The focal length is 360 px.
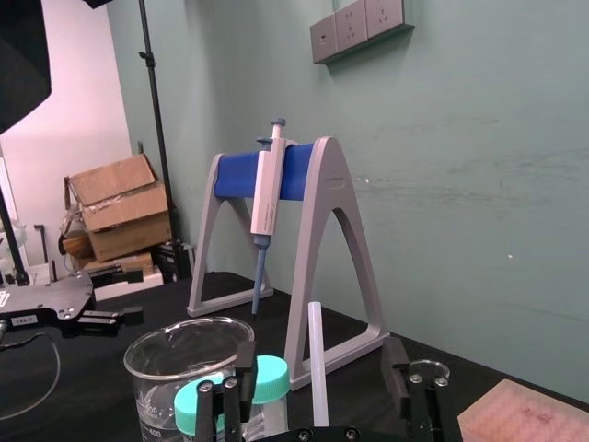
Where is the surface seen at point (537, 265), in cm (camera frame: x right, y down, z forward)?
(39.6, 6.4, 59.4)

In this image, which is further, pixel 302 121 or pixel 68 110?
pixel 68 110

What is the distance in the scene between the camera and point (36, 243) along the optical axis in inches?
91.41

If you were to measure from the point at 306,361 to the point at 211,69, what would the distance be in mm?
1262

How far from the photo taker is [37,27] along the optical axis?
1.100 metres

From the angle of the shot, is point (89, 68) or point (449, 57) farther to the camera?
point (89, 68)

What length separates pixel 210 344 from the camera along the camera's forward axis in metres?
0.308

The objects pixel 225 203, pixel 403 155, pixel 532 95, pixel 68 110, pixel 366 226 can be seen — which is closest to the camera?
pixel 532 95

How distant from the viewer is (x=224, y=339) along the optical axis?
307 mm

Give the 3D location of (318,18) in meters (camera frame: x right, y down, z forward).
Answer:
(0.051, -0.510, 0.883)

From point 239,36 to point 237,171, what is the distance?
813 millimetres

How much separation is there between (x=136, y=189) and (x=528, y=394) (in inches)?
72.42

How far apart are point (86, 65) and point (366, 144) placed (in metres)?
2.357

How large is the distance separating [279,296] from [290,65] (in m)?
0.656

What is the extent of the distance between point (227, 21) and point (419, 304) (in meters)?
1.091

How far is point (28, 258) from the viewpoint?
7.575ft

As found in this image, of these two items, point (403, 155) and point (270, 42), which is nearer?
point (403, 155)

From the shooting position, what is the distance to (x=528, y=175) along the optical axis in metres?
0.582

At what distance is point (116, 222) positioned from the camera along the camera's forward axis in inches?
68.14

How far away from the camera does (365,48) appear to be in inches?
31.02

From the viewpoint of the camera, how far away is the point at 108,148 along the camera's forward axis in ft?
8.211

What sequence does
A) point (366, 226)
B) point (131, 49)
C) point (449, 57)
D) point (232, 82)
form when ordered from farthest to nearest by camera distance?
point (131, 49) > point (232, 82) > point (366, 226) > point (449, 57)

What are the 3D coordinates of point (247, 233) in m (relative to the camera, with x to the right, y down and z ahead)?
(-0.094, 0.012, 0.669)
